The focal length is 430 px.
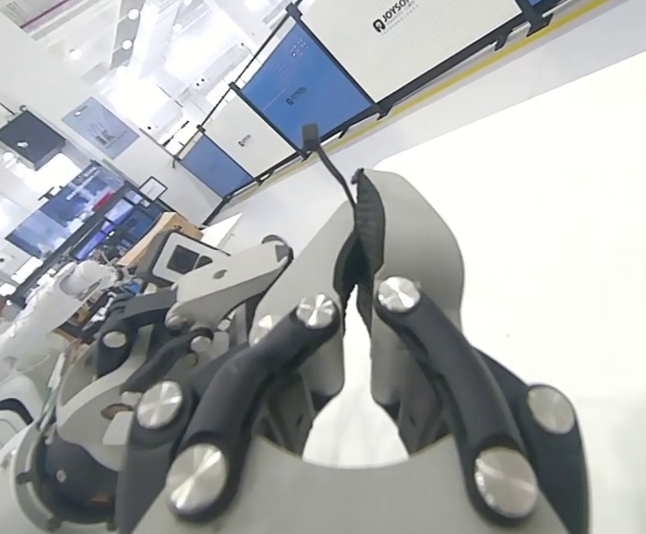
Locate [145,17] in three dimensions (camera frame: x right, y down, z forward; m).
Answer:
(-2.483, -3.571, 5.438)

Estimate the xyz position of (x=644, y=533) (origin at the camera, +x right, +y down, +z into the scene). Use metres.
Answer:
(0.134, 0.108, 0.169)

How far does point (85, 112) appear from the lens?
16.358 feet

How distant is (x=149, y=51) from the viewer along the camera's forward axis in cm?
560.2

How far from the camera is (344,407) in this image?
0.36 m

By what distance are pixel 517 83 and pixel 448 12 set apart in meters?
0.80

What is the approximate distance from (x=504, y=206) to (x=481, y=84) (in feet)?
6.71

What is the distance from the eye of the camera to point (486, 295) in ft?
1.02

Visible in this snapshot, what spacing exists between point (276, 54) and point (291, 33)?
268 millimetres

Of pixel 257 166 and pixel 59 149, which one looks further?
pixel 59 149

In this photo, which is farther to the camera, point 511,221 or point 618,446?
point 511,221

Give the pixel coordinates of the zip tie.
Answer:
(326, 163)

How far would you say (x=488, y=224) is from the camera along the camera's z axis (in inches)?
14.01

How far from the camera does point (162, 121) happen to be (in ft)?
19.14

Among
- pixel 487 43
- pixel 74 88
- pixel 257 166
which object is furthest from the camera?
pixel 74 88

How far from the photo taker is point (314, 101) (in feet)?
10.80

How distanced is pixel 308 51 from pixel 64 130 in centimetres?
381.0

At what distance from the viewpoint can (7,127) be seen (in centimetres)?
501.3
